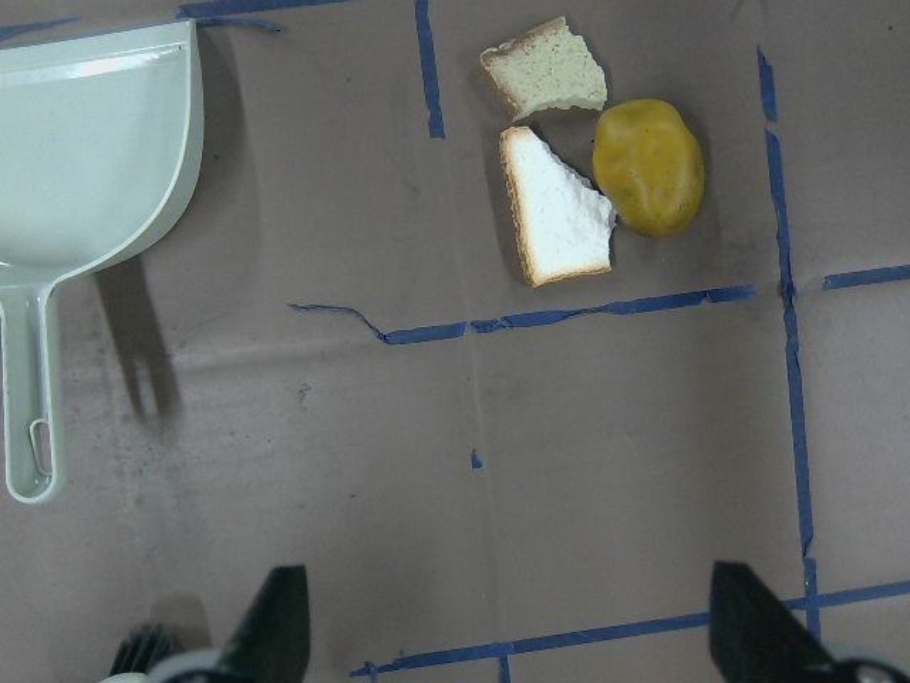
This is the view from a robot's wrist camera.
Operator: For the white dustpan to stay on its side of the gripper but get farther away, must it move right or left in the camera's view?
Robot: left
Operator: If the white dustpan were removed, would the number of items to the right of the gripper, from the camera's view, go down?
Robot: no
